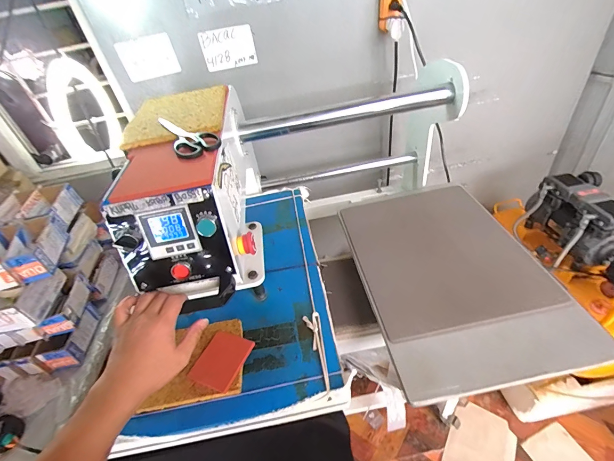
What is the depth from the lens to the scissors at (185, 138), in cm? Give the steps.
Edge pixels: (158, 122), (221, 141)
Real size across the view ≈ 11.1 cm
Apparent size = √((221 - 158)² + (141 - 122)²) = 66 px
Focal length ≈ 310 px
Depth = focal length · real size / apparent size = 310 · 11.1 / 66 = 52.1 cm
